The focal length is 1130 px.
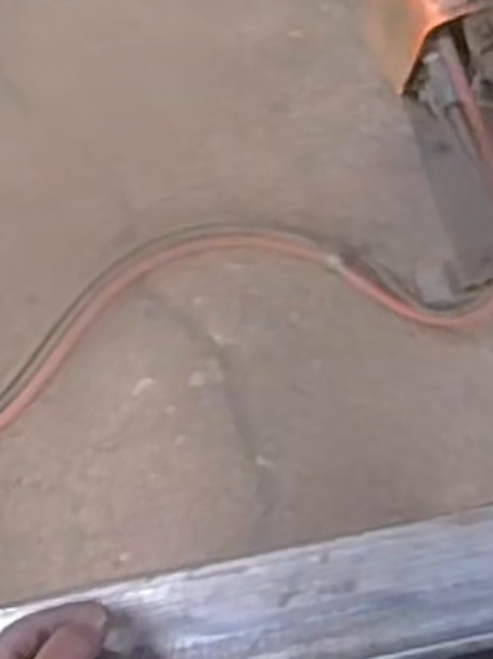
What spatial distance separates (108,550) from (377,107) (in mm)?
663

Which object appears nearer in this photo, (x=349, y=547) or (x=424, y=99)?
(x=349, y=547)

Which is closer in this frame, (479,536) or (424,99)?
(479,536)

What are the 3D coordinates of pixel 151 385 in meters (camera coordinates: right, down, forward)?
(-0.121, 0.072, 1.437)

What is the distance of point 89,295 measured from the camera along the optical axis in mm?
1379

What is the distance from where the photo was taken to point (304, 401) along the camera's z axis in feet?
4.85

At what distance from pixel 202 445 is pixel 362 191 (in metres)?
0.40

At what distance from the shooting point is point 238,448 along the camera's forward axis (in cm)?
146.2

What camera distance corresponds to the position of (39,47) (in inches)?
55.83

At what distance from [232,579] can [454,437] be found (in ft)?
2.82

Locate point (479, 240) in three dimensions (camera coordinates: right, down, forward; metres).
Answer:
(0.276, -0.105, 1.338)

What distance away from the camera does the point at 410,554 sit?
68.0 centimetres

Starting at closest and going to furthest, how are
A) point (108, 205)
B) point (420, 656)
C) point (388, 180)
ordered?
point (420, 656), point (108, 205), point (388, 180)

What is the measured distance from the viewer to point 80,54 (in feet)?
4.59

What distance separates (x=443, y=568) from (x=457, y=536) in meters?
0.02

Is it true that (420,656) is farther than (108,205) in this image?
No

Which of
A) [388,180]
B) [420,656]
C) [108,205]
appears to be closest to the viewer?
[420,656]

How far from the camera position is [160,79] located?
4.594 ft

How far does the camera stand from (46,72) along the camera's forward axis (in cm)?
142.5

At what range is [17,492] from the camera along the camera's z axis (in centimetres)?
141.3

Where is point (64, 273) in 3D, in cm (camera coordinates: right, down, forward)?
(-21.5, -6.6, 135.7)

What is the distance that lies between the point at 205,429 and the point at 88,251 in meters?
0.28

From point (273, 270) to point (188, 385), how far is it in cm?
18.5
